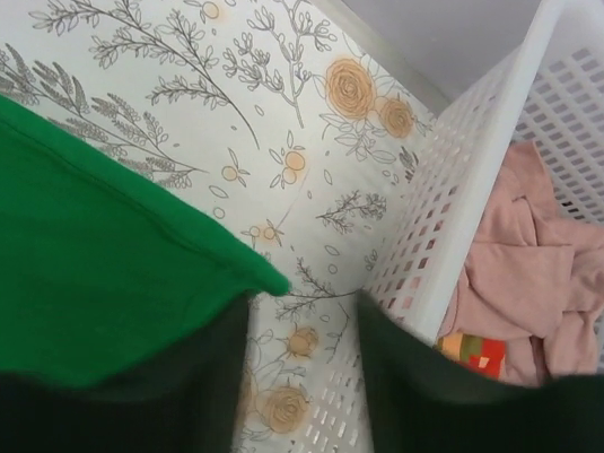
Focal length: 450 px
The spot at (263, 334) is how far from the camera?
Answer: 249 millimeters or so.
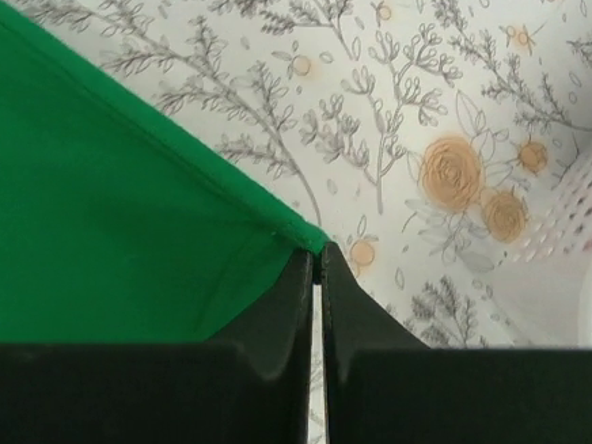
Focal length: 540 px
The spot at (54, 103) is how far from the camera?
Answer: 203 millimeters or so.
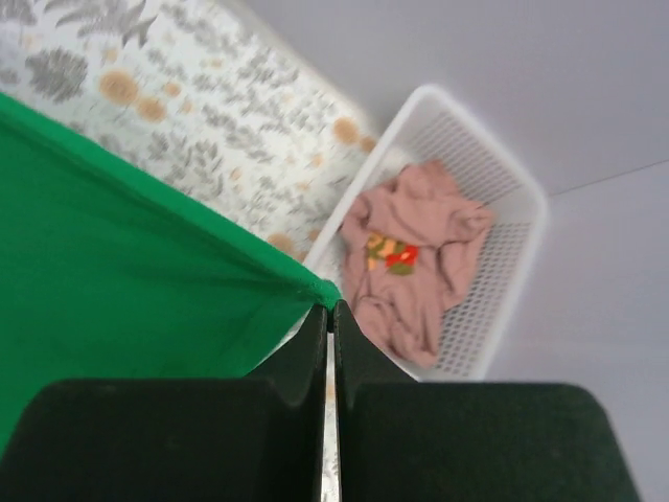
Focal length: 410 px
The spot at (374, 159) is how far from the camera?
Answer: 481 millimeters or so.
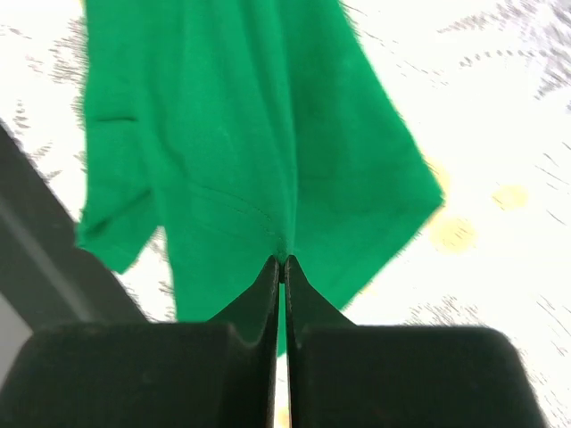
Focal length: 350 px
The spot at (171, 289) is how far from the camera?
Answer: 278 millimeters or so.
